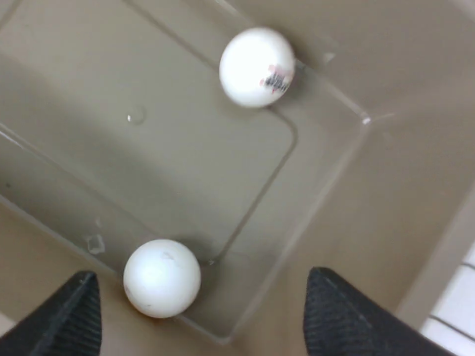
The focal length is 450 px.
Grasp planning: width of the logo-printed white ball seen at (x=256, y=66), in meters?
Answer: That'd be about 0.041 meters.
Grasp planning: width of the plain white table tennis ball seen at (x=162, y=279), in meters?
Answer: That'd be about 0.040 meters.
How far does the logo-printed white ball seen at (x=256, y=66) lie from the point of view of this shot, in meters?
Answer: It's about 0.231 meters away.
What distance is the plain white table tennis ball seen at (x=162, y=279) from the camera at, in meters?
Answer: The depth is 0.218 meters.
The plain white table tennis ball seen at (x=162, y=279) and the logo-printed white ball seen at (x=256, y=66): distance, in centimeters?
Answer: About 11.8 centimeters apart.
